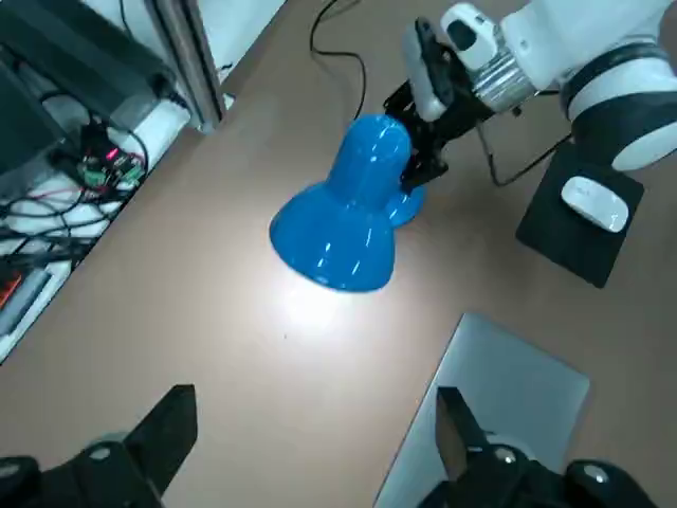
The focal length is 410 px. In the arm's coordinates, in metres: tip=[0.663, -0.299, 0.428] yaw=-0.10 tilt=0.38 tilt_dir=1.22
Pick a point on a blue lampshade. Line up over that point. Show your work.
Blue lampshade: at (344, 222)
Where the gripper would land: (308, 370)
Gap right in the image ≈ 0.022 m
Gap up in the image ≈ 0.117 m
Image right, in the arm's axes = (cos(yaw), sin(yaw)) = (cos(-0.10), sin(-0.10)) = (0.995, -0.100)
Image up, in the arm's axes = (-sin(yaw), cos(yaw)) = (0.100, 0.995)
Move = gap right × image right + gap up × image up = 0.022 × (0.995, -0.100) + 0.117 × (0.100, 0.995) = (0.034, 0.114) m
New position = tip + move = (0.663, -0.299) + (0.034, 0.114) = (0.697, -0.185) m
Distance to move = √(0.034² + 0.114²) = 0.119 m
Lined up to begin with (within 0.02 m)? 0.119 ≥ 0.02, so no
